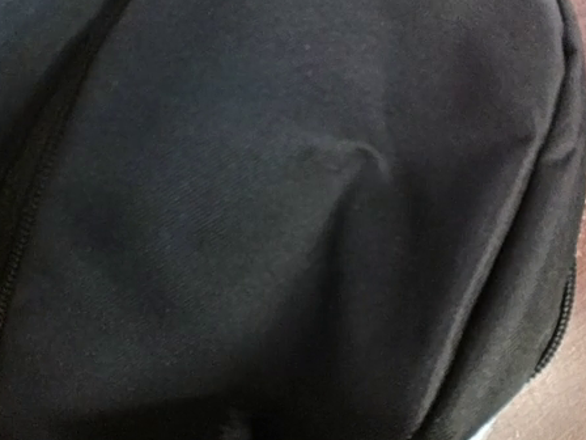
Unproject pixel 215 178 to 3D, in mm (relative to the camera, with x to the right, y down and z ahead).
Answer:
(-16, -9, 91)

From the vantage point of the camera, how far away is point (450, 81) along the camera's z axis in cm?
9.5

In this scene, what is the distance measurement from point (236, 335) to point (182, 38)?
6.8 cm

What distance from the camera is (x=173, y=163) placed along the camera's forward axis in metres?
0.092

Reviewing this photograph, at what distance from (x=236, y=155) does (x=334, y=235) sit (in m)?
0.027

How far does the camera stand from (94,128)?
9.2cm

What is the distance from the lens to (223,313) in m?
0.087

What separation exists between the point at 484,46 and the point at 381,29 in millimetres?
26

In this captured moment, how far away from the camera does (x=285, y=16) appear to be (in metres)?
0.098

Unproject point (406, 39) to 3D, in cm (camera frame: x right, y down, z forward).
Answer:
(2.7, -4.3, 9.8)

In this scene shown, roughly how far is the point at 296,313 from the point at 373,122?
45 mm

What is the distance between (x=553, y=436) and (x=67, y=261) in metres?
0.268

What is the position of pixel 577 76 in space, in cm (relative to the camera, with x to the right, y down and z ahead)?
(7.4, -3.7, 9.4)

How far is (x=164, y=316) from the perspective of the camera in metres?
0.087

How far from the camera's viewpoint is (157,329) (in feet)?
0.285

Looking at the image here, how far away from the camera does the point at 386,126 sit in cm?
9.5

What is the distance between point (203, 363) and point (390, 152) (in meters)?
0.059

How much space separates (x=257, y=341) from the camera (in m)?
0.086
